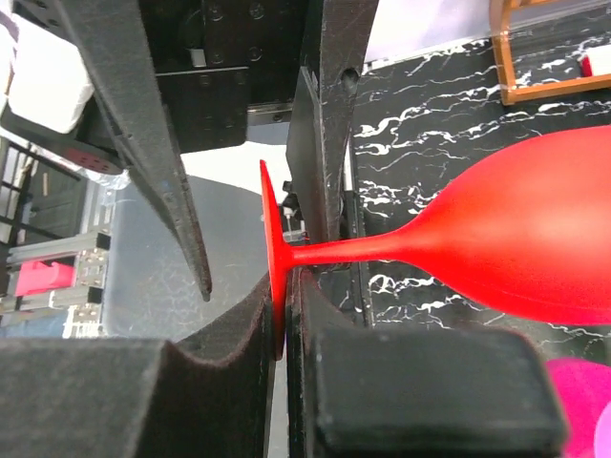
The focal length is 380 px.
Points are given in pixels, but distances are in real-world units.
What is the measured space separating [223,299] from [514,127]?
517 millimetres

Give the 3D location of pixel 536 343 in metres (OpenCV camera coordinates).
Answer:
(0.279, 0.134, 0.452)

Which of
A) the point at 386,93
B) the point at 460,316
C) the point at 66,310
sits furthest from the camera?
the point at 66,310

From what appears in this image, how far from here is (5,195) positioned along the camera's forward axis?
1838 mm

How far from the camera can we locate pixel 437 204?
145mm

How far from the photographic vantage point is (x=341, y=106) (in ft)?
0.478

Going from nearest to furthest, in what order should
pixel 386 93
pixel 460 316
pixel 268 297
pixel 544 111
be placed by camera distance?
pixel 268 297 → pixel 460 316 → pixel 544 111 → pixel 386 93

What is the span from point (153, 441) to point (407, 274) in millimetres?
519

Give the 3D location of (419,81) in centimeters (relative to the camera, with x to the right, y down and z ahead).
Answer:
(18.6, -24.8, 61.3)

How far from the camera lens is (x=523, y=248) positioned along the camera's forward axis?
125 mm

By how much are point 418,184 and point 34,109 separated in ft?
1.564

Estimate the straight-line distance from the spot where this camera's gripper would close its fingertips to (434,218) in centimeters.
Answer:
6.1

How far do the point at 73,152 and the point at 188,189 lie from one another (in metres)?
0.346

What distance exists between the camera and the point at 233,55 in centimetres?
14.7

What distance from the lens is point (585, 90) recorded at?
50.9 centimetres

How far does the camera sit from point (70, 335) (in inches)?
27.82

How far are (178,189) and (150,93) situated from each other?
0.033 m

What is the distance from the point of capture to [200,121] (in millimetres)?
167

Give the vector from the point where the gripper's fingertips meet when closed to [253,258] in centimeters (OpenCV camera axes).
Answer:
(-7.9, 2.6, 47.5)

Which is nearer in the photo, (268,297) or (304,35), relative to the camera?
(268,297)

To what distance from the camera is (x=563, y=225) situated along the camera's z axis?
0.120 metres

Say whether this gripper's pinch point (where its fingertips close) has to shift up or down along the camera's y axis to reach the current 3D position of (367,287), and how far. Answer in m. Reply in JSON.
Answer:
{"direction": "down", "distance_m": 0.063}

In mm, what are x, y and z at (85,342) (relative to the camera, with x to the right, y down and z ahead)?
(-20, 10, 33)

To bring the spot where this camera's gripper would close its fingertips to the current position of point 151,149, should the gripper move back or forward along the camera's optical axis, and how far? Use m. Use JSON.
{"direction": "back", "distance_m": 0.021}

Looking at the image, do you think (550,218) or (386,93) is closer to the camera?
(550,218)

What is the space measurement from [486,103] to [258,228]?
40.8cm

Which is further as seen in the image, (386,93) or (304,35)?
(386,93)
